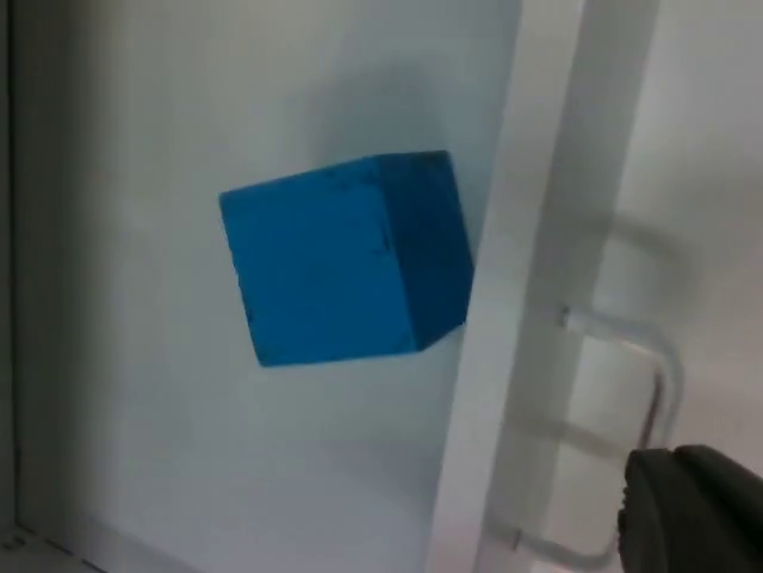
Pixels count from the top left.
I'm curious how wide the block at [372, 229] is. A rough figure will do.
7 cm
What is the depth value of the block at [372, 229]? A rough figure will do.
18 cm
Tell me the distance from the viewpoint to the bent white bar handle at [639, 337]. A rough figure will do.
20 cm
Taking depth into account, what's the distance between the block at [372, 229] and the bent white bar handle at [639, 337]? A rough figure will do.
8 cm
